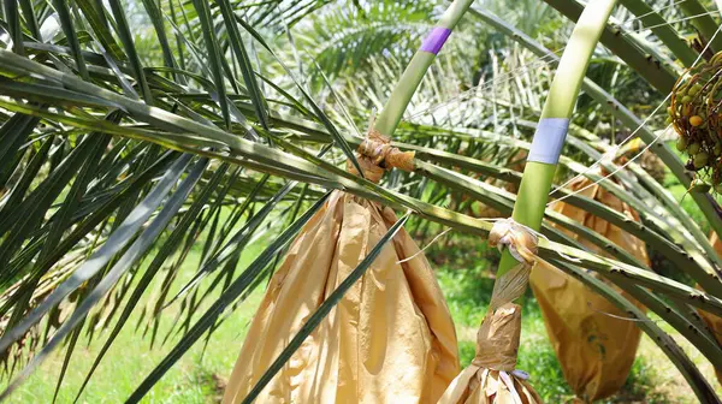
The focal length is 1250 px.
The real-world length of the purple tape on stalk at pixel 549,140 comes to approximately 5 centimetres.
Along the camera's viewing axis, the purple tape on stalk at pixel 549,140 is 124 centimetres out.
